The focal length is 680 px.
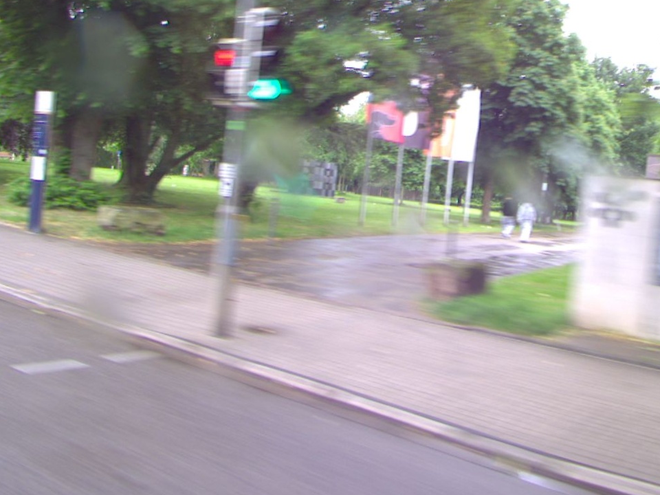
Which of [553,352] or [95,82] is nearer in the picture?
[553,352]

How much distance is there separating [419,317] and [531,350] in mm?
1867

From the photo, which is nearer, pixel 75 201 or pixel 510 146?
pixel 75 201

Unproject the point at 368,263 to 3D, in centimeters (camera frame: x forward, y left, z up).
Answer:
(1401, -82, -32)

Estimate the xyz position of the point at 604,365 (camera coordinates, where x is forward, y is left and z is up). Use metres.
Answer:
(6.64, -2.81, -1.17)

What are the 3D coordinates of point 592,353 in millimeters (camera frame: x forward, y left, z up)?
(6936, -2805, -1092)

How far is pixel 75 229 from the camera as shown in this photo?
14.3m

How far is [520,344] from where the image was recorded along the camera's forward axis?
7349 mm

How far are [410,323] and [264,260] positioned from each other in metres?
5.28

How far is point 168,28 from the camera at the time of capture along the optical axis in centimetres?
1698

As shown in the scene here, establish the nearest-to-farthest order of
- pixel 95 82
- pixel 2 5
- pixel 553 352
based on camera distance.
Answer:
pixel 553 352, pixel 2 5, pixel 95 82

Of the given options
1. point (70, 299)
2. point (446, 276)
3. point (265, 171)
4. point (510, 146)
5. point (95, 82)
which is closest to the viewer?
point (70, 299)

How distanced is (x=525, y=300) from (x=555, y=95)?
92.0 ft

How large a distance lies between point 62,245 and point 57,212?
4935mm

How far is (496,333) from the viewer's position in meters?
7.67

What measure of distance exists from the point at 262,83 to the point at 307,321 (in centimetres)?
280

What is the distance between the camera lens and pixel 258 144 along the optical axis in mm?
17918

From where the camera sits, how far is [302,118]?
18.7 m

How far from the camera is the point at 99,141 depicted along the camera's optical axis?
18207mm

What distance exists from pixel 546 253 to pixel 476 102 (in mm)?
12341

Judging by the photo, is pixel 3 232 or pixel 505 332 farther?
pixel 3 232

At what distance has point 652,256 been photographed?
7465 mm

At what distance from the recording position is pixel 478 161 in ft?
119
